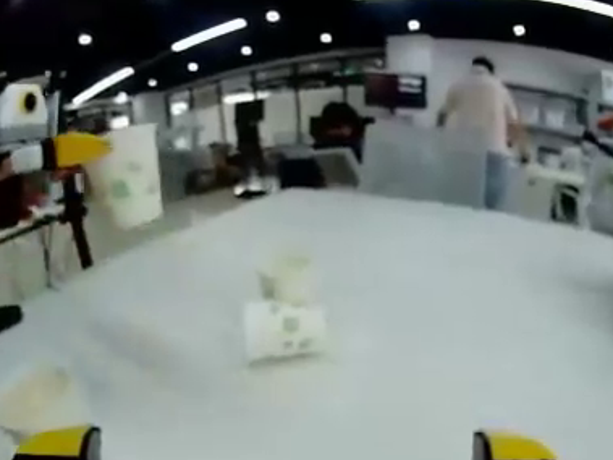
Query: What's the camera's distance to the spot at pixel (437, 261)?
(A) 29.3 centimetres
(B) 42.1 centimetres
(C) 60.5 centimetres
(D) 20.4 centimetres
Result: (C)
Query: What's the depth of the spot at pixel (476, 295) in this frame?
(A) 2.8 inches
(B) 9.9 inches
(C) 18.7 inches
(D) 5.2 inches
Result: (C)
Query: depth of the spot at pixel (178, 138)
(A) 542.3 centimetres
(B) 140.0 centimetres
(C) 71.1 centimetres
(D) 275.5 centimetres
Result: (A)
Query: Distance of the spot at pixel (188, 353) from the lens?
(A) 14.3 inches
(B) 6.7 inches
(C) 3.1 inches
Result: (A)
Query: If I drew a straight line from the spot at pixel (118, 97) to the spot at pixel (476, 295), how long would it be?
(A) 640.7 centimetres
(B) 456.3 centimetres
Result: (A)
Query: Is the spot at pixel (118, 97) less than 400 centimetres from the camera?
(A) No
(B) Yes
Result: (A)
